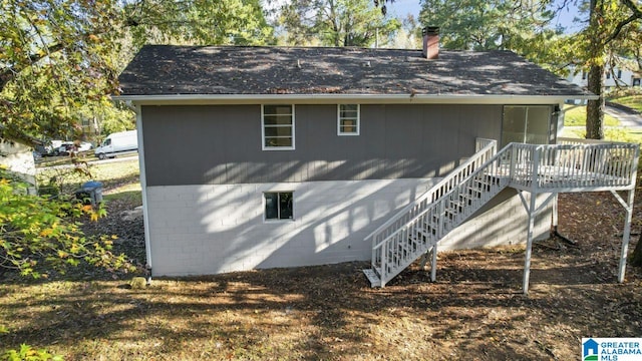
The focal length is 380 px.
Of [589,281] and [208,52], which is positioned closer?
[589,281]

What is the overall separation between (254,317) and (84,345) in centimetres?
296

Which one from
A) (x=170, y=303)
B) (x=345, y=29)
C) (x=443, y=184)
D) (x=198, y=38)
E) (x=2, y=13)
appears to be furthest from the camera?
(x=345, y=29)

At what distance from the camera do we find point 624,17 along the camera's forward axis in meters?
10.9

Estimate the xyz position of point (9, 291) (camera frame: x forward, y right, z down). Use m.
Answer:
(8.68, -7.21, 2.56)

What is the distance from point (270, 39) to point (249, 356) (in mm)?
25730

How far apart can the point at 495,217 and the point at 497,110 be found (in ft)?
10.0

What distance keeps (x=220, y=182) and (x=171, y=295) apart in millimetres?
2849

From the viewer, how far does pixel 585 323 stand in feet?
23.0

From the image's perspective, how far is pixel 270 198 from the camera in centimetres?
976

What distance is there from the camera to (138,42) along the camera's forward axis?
14961mm

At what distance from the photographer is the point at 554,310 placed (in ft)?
24.5

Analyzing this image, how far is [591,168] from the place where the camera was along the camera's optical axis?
27.4 feet

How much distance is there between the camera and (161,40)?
53.1ft

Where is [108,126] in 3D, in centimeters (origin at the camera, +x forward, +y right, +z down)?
(3155, -1784, -451)

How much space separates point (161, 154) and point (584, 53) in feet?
42.3

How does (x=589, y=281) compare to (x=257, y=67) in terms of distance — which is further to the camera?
(x=257, y=67)

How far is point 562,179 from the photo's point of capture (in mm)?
8141

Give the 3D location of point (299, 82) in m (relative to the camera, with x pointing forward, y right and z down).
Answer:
(9.55, -0.55, -2.49)

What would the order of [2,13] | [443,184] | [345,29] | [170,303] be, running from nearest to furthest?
1. [2,13]
2. [170,303]
3. [443,184]
4. [345,29]

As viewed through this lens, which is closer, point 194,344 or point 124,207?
point 194,344

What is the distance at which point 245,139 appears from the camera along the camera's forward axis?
366 inches

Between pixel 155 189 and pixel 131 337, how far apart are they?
362cm
